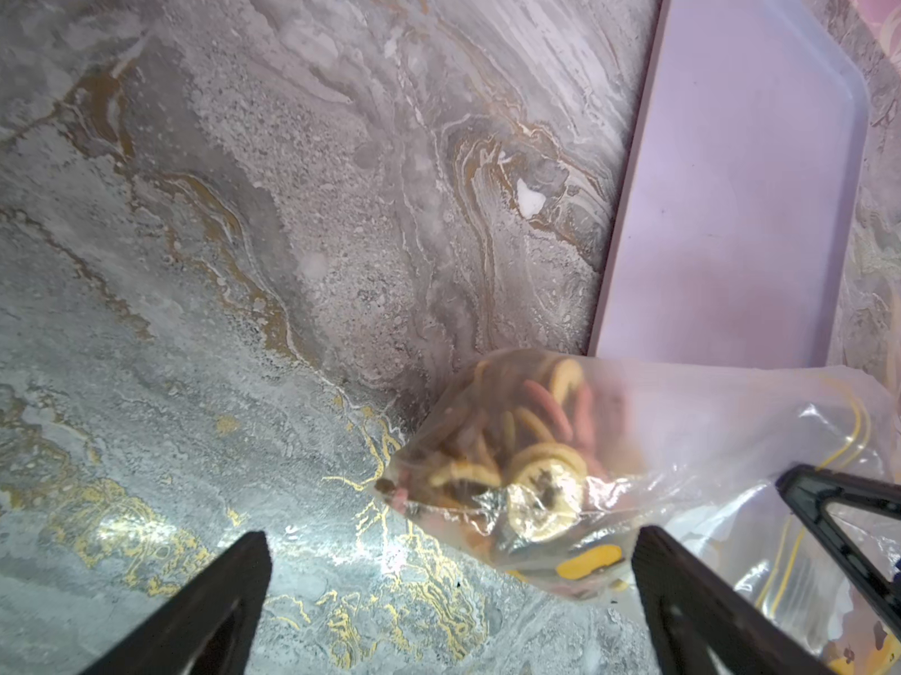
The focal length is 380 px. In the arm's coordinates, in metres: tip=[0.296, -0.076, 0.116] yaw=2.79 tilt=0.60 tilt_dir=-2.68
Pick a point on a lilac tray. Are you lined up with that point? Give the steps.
Lilac tray: at (726, 254)
Spot straight below the gripper: (365, 432)
Gap right in the picture ≈ 0.278 m
Gap up in the picture ≈ 0.097 m
Picture right, in the arm's axes = (cos(yaw), sin(yaw)) = (cos(2.79), sin(2.79)) = (-0.939, 0.344)
Picture up, in the arm's axes = (-sin(yaw), cos(yaw)) = (-0.344, -0.939)
Move = gap right * picture right + gap up * picture up = 0.278 * (-0.939, 0.344) + 0.097 * (-0.344, -0.939) = (-0.294, 0.005) m
New position = tip + move = (0.296, -0.076) + (-0.294, 0.005) = (0.002, -0.071) m
Distance to move = sqrt((-0.294)^2 + 0.005^2) = 0.294 m
Lined up (within 0.02 m)? 0.294 >= 0.02, so no
